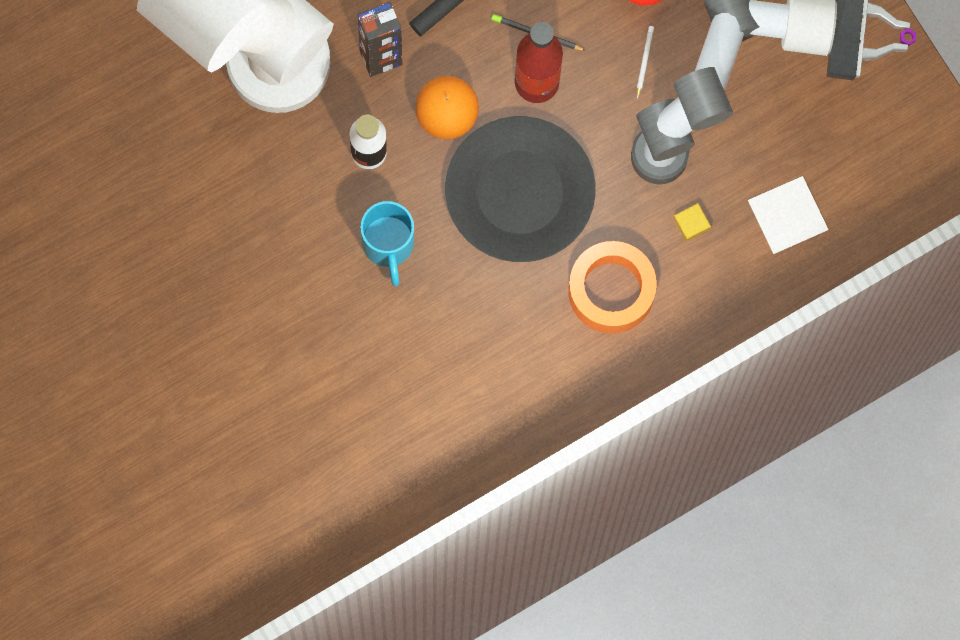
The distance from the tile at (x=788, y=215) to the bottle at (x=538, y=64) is 0.4 m.
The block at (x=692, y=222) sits 5.2 m from the camera.
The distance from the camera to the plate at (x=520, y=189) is 5.3 m.
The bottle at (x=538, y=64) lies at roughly 5.1 m from the camera.
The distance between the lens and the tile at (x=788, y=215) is 5.3 m.
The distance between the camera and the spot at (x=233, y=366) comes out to 5.2 m.
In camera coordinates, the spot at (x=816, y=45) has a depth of 5.1 m.
